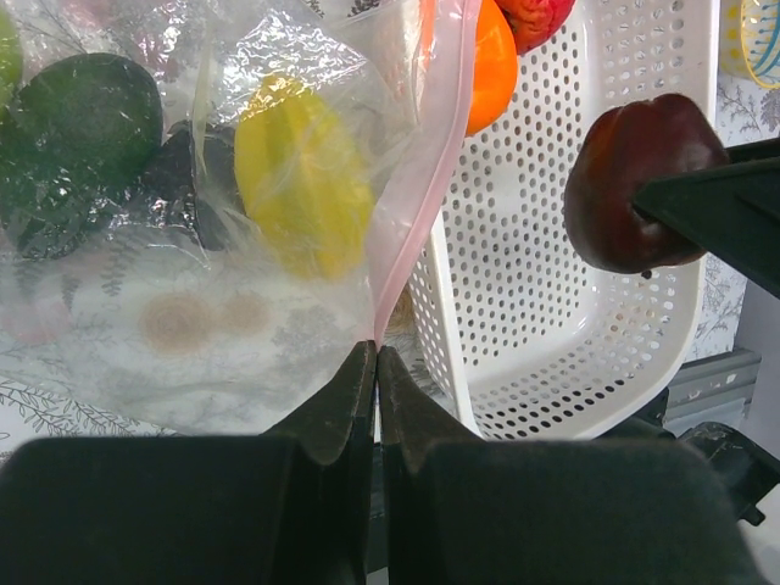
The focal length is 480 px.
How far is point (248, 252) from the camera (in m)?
0.293
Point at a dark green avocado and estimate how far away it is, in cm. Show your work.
Position in the image: (79, 135)
Opposite edges: (81, 55), (81, 243)
Apparent size = 243 - 55 = 188 px
Physical size ≈ 9.2 cm
Distance = focal length · physical size / apparent size = 480 · 9.2 / 188 = 23.5 cm
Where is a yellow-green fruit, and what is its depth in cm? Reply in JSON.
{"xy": [306, 171], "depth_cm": 22.6}
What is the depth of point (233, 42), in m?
0.265
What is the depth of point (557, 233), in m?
0.403
